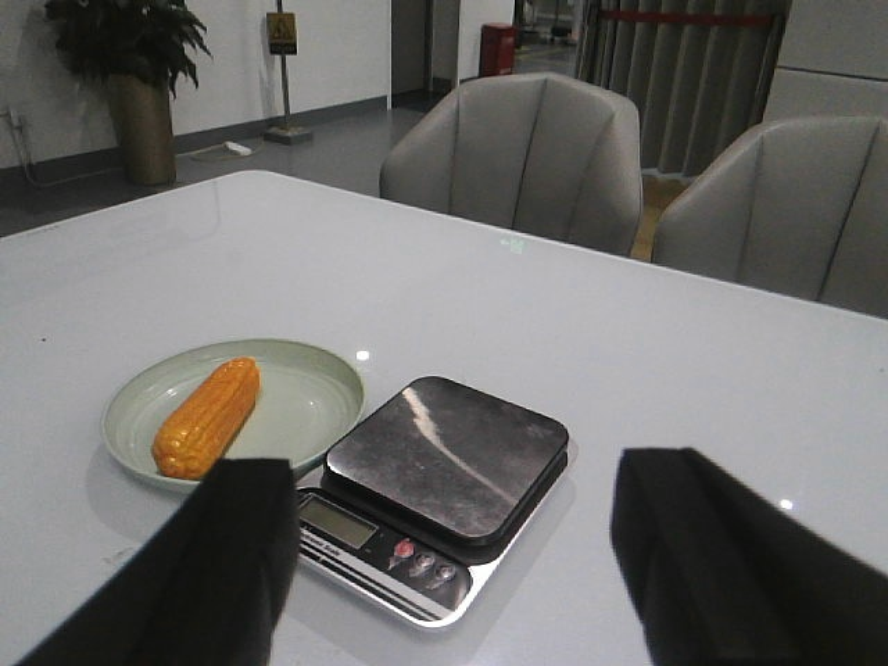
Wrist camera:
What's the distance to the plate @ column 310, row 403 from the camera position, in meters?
Close to 0.575m.
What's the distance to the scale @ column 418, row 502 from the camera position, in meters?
Close to 0.430m.
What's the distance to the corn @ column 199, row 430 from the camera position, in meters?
Close to 0.477m.
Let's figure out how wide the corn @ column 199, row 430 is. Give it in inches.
roughly 1.8in
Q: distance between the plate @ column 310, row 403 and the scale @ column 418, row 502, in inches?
7.1in
